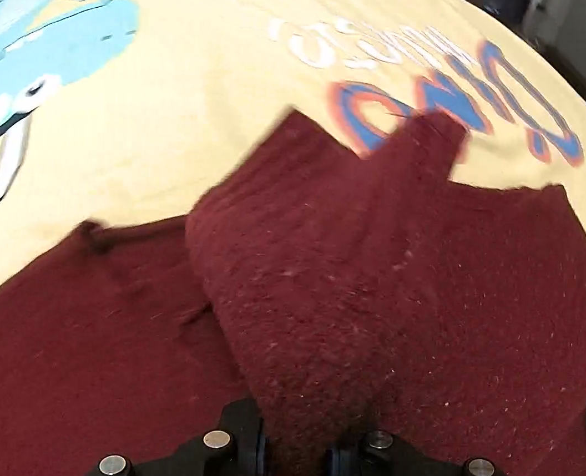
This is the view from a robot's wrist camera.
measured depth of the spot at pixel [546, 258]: 18.8 centimetres.
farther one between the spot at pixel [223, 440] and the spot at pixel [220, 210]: The spot at pixel [220, 210].
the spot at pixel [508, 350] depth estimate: 14.7 centimetres.
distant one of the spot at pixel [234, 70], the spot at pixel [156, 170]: The spot at pixel [234, 70].
